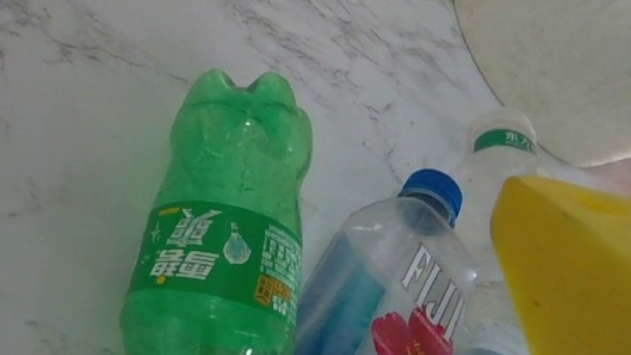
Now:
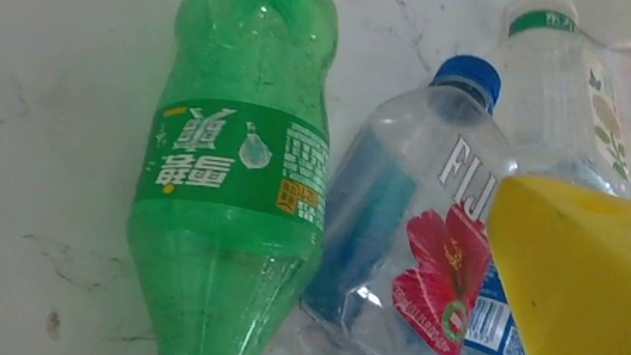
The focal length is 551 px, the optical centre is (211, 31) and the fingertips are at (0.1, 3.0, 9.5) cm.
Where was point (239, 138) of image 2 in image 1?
[223, 237]
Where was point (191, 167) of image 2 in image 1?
[181, 261]
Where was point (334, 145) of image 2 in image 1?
[308, 247]
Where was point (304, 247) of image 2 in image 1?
[278, 339]
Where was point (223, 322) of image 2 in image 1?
out of view
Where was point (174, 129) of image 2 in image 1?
[168, 227]
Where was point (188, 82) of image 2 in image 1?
[181, 185]
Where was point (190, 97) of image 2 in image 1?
[182, 199]
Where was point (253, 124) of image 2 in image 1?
[236, 224]
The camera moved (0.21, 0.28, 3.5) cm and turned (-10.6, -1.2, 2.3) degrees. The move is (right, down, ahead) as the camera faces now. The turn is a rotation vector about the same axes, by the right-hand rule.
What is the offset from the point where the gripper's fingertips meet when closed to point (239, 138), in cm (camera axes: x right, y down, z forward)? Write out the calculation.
Match in image 1: (223, 237)
Lens distortion: small
Without the rotation = (223, 237) rotated by (10.6, 1.2, -2.3) degrees = (240, 126)
Parallax in y = 126 - 138 = -12 px
Pixels from centre = 126 - 31 = 95 px
Depth = (focal length · move down - pixels from centre · move ahead) / parallax = (551 · 0.28 - 95 · 3.5) / (-12) = (154.28 - 332.5) / (-12) = -178.22 / (-12) = 14.9 cm
Right of the camera = (x - centre x) · depth / focal length = (239 - 211) · 14.9 / 551 = 0.8 cm
Down from the camera = (y - centre y) · depth / focal length = (138 - 31) · 14.9 / 551 = 2.9 cm
Offset = (right, down, depth) - fingertips = (0.8, 2.9, 14.9) - (0.1, 3.0, 9.5) = (0.7, -0.1, 5.4) cm
Between the fingers? no
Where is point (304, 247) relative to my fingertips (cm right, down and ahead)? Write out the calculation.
Match in image 1: (278, 339)
Lens distortion: small
Without the rotation = (278, 339) rotated by (10.6, 1.2, -2.3) degrees = (293, 214)
Parallax in y = 214 - 247 = -33 px
Pixels from centre = 214 - 31 = 183 px
Depth = (focal length · move down - pixels from centre · move ahead) / parallax = (551 · 0.28 - 183 · 3.5) / (-33) = (154.28 - 640.5) / (-33) = -486.22 / (-33) = 14.7 cm
Right of the camera = (x - centre x) · depth / focal length = (304 - 211) · 14.7 / 551 = 2.5 cm
Down from the camera = (y - centre y) · depth / focal length = (247 - 31) · 14.7 / 551 = 5.8 cm
Offset = (right, down, depth) - fingertips = (2.5, 5.8, 14.7) - (0.1, 3.0, 9.5) = (2.4, 2.8, 5.2) cm
Between the fingers? no
